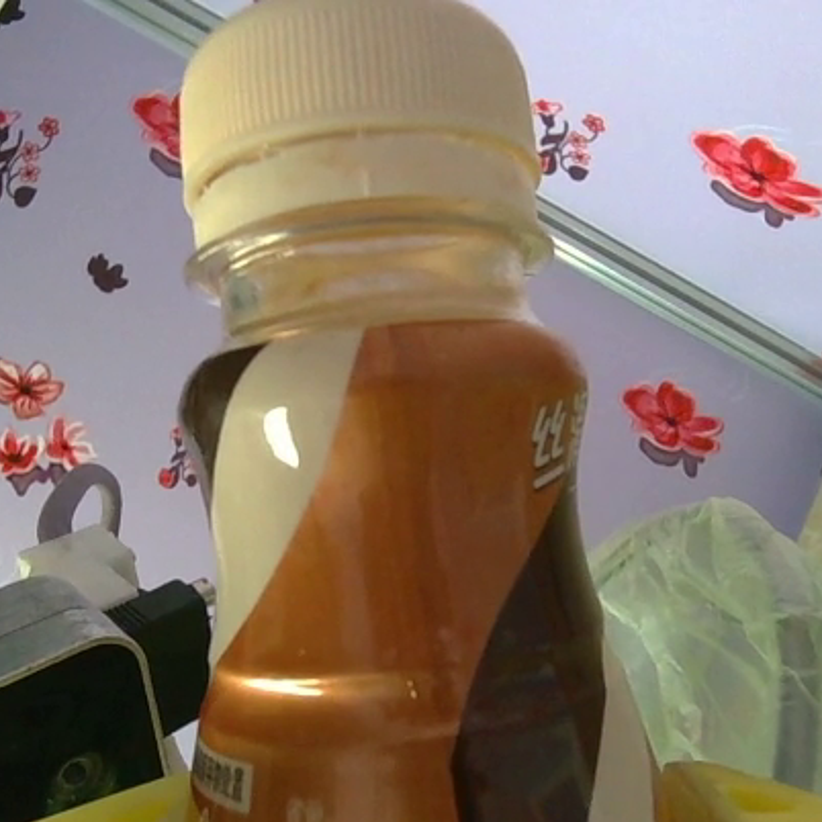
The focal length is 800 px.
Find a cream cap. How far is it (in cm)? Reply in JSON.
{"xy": [317, 103], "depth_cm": 6.0}
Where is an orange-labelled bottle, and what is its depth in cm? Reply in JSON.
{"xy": [426, 806], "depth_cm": 5.5}
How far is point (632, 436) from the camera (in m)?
0.842
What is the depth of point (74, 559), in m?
0.138
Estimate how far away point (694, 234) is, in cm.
75.2
